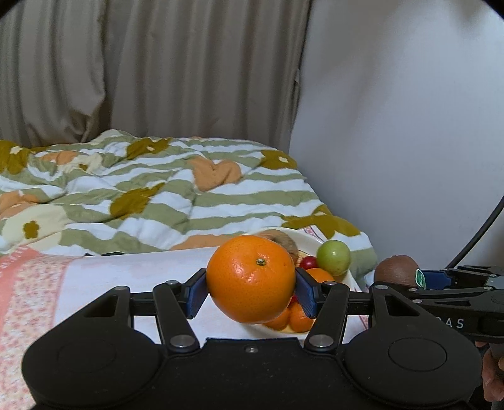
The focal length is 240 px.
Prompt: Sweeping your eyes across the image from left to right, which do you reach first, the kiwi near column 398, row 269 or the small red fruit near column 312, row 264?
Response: the small red fruit

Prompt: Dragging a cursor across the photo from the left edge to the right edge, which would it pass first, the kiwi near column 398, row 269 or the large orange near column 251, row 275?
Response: the large orange

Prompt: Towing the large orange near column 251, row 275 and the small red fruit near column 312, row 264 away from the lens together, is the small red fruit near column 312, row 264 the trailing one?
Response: no

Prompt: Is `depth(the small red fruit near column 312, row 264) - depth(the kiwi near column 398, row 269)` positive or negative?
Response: positive

